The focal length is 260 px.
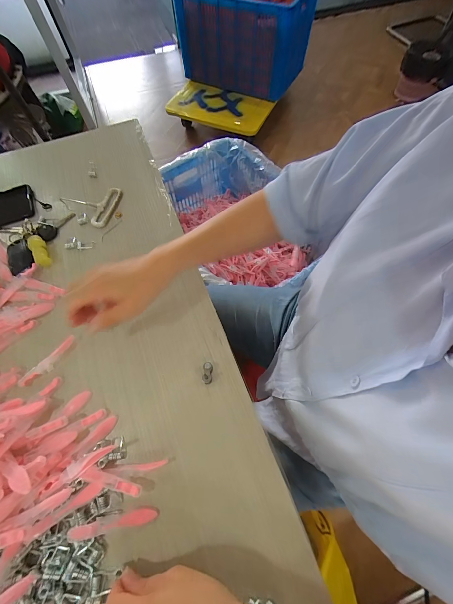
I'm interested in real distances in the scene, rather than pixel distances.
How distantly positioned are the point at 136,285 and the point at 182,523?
250 mm

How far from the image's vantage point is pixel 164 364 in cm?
32.7

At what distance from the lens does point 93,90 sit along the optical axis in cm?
197.3

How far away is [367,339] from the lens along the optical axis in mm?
232

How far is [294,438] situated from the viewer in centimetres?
38.1

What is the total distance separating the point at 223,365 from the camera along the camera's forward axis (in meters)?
0.326

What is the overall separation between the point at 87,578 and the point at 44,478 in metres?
0.099

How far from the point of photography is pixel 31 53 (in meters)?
1.866

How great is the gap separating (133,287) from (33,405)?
0.586 feet

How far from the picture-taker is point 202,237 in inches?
12.49

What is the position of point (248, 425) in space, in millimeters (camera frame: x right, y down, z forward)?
(25, 141, 294)

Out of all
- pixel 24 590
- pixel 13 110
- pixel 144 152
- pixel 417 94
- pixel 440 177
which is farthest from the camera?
pixel 417 94

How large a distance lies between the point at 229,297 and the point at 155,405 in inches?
12.64

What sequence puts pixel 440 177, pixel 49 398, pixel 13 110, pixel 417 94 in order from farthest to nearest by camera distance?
pixel 417 94
pixel 13 110
pixel 49 398
pixel 440 177

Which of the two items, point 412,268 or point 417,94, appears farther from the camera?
point 417,94

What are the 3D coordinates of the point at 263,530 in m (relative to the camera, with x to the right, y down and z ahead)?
(0.037, 0.229, 0.258)

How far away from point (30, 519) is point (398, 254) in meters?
0.407

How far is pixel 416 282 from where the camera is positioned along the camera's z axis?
0.198 metres

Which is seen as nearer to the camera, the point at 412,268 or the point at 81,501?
the point at 412,268

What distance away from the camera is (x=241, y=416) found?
29.9cm

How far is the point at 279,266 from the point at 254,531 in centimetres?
69.7

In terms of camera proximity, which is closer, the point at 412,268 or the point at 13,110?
the point at 412,268

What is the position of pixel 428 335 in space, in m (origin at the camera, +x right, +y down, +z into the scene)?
(0.153, 0.025, 0.195)
